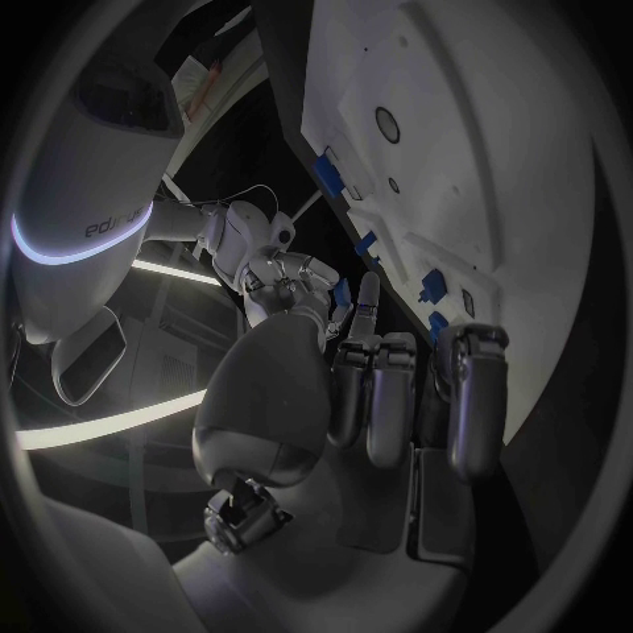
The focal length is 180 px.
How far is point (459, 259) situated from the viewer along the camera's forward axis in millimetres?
108

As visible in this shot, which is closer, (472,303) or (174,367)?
(472,303)

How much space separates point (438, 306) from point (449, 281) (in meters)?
0.09

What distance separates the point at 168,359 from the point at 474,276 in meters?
2.66

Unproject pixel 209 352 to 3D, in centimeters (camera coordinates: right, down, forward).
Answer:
(-162.6, 41.0, 229.0)

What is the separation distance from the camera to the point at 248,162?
37.68 inches

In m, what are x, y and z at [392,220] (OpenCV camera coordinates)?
(0.090, -0.097, 0.198)

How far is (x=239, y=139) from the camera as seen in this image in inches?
35.80

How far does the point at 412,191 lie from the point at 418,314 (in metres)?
0.28

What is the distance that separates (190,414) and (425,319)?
2754 mm

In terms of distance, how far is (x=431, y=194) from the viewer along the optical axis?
87 millimetres

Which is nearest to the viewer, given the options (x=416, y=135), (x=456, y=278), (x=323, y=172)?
(x=416, y=135)

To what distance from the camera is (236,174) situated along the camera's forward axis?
3.214 ft

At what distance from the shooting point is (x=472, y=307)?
109 mm

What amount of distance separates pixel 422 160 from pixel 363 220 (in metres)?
0.21

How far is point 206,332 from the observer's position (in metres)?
2.35

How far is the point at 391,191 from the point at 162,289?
89.27 inches

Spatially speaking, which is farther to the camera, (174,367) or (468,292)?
(174,367)

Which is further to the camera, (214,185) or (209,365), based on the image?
(209,365)

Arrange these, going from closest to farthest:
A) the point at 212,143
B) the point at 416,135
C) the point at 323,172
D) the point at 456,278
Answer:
the point at 416,135 → the point at 456,278 → the point at 323,172 → the point at 212,143

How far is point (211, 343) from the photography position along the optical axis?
2367 mm

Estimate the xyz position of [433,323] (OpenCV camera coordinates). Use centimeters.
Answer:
(16.0, 0.7, 22.2)

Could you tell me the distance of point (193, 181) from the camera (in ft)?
3.26
